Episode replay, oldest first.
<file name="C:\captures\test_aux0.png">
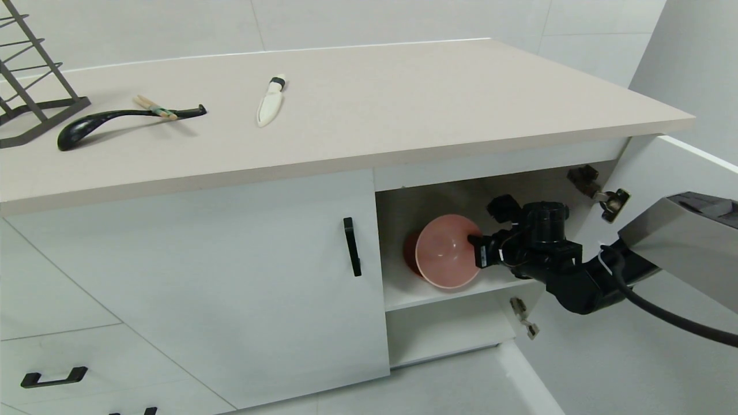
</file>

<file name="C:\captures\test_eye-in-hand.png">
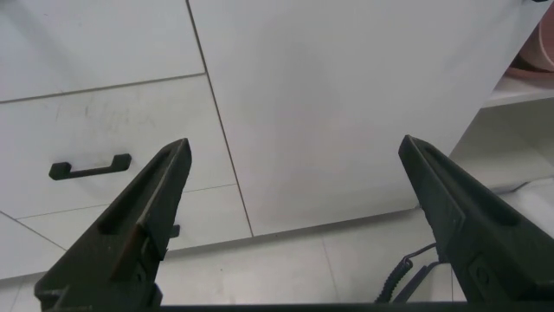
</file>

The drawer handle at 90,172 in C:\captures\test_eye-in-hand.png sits 366 mm from the camera.
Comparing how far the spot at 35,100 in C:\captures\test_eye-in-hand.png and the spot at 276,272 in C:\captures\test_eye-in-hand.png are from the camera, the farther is the spot at 276,272 in C:\captures\test_eye-in-hand.png.
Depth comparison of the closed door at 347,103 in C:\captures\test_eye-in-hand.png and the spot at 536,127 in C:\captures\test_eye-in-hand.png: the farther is the spot at 536,127 in C:\captures\test_eye-in-hand.png.
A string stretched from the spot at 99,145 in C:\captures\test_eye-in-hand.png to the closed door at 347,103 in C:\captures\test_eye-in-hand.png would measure 311 mm.
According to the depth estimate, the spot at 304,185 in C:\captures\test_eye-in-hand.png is 502 mm from the camera.
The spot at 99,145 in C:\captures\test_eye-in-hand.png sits 347 mm from the camera.
